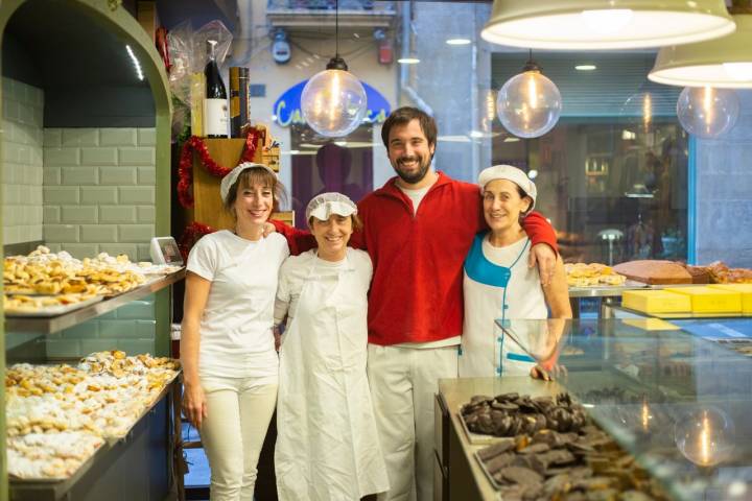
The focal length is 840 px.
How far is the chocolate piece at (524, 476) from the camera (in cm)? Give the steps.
Edge pixels: (501, 475), (541, 475)
Real span ≈ 10.5 cm
Apparent span = 541 - 501 = 40 px
Distance = focal length * real span / apparent span = 840 * 10.5 / 40 = 220.5 cm
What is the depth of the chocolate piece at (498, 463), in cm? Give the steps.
Edge pixels: (485, 470), (515, 454)
Real span ≈ 9.3 cm
Apparent span = sqrt((515 - 485)^2 + (470 - 454)^2) = 34 px
Distance = focal length * real span / apparent span = 840 * 9.3 / 34 = 229.8 cm
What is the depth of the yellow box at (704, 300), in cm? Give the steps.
Edge pixels: (666, 288), (741, 312)
Real span ≈ 39.1 cm
Apparent span = sqrt((741 - 666)^2 + (312 - 288)^2) = 79 px
Distance = focal length * real span / apparent span = 840 * 39.1 / 79 = 415.7 cm
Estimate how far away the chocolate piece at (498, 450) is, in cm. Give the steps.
Edge pixels: (478, 457), (514, 441)
Real span ≈ 11.2 cm
Apparent span = sqrt((514 - 478)^2 + (457 - 441)^2) = 39 px
Distance = focal length * real span / apparent span = 840 * 11.2 / 39 = 241.2 cm
